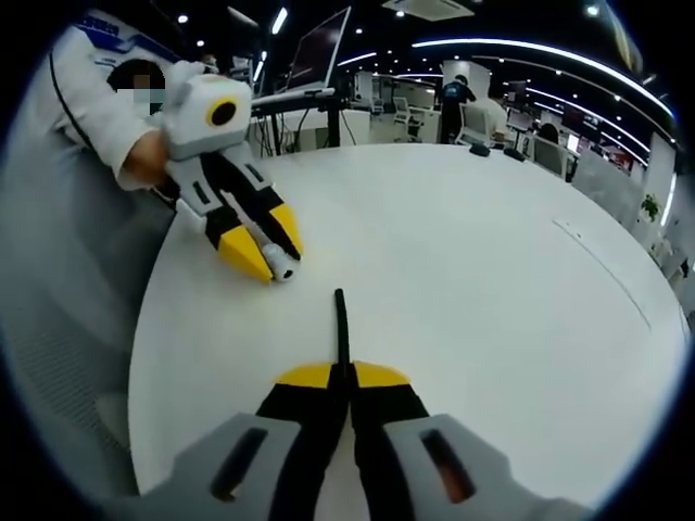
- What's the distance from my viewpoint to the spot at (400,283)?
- 174 mm
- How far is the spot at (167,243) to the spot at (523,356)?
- 380 mm
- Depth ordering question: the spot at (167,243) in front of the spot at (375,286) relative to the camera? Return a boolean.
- false
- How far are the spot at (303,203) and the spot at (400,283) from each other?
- 171 mm
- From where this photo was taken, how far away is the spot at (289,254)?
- 192 mm
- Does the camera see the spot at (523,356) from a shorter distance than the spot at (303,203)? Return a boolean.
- true
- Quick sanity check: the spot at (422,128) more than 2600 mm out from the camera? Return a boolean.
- true
